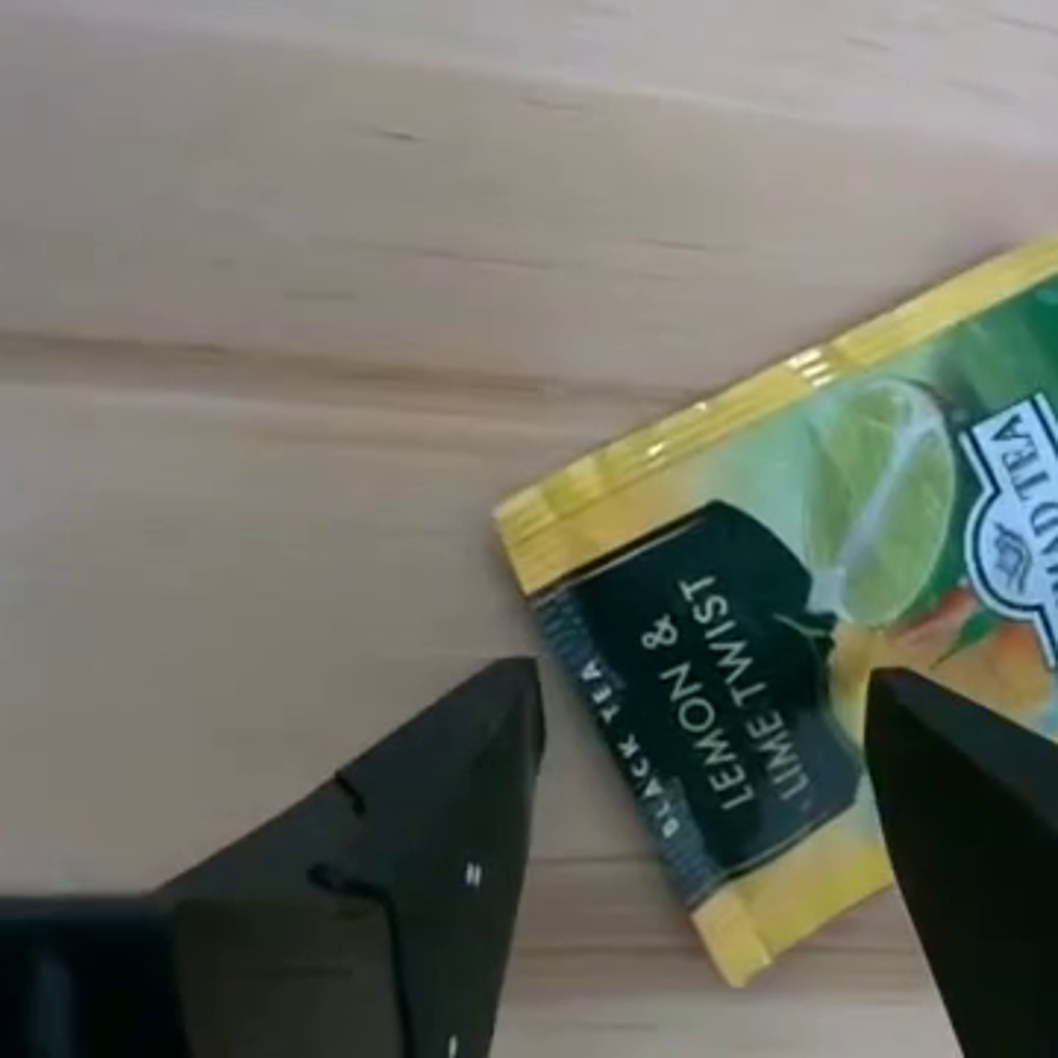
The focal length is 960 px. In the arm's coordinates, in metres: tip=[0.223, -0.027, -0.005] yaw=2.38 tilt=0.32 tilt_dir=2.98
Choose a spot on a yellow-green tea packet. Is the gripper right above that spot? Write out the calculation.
Yellow-green tea packet: pixel (847, 603)
Going straight down, the gripper lands at: (694, 692)
Error right in the image ≈ 0.019 m
Error up in the image ≈ 0.010 m
Image right, in the arm's axes = (cos(yaw), sin(yaw)) = (cos(2.38), sin(2.38)) = (-0.724, 0.690)
Image up, in the arm's axes = (-sin(yaw), cos(yaw)) = (-0.690, -0.724)
Move = error right × image right + error up × image up = 0.019 × (-0.724, 0.690) + 0.010 × (-0.690, -0.724) = (-0.021, 0.006) m
New position = tip + move = (0.223, -0.027) + (-0.021, 0.006) = (0.202, -0.021) m
Length of the move = √((-0.021)² + 0.006²) = 0.022 m
Lined up (within 0.02 m)? 0.022 ≥ 0.02, so no
